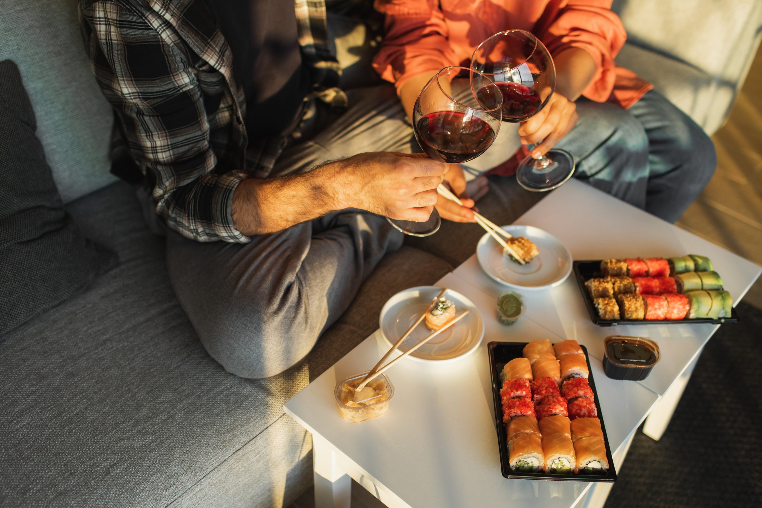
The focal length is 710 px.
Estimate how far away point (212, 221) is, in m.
1.017
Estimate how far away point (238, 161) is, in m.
1.140
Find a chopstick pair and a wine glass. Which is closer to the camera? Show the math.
Chopstick pair: pixel (412, 349), depth ≈ 88.1 cm
Wine glass: pixel (454, 126), depth ≈ 78.5 cm
Compare the depths: 78.5 < 88.1
Answer: wine glass
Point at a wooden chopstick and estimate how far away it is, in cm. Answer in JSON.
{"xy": [419, 344], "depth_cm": 87.6}
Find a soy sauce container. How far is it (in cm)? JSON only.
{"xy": [629, 357], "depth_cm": 88.5}
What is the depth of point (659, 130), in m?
1.387
